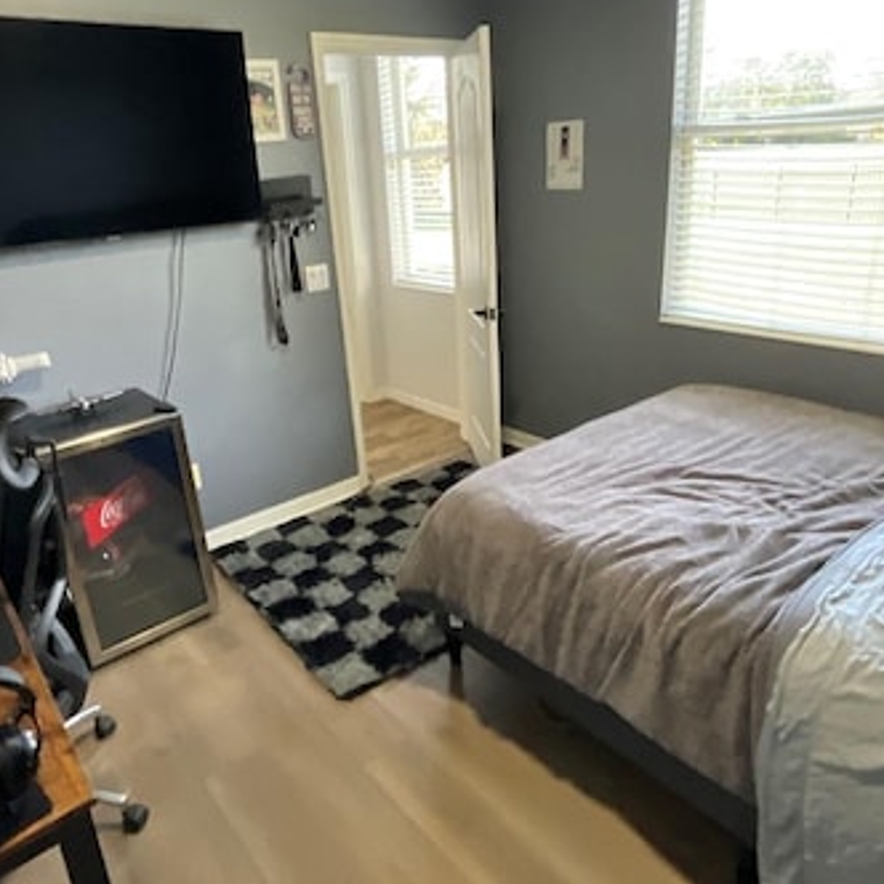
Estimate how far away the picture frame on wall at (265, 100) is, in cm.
277.0
